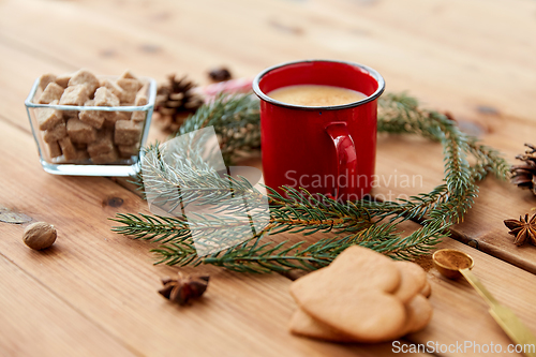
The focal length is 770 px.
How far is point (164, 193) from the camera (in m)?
0.49
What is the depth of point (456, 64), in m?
0.71
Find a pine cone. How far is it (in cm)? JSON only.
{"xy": [176, 102], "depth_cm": 60.9}
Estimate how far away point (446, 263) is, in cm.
44.9
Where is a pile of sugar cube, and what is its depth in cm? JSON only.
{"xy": [91, 122], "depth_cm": 51.5}
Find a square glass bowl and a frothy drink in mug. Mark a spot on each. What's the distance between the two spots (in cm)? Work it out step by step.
Square glass bowl: pixel (105, 135), depth ≈ 52.6 cm
Frothy drink in mug: pixel (315, 95), depth ≈ 52.2 cm
Offset across the image ≈ 14.5 cm
Depth offset = 52.6 − 52.2 = 0.4 cm
Total distance = √(offset across the image² + depth offset²) = √(14.5² + 0.4²) = 14.5 cm
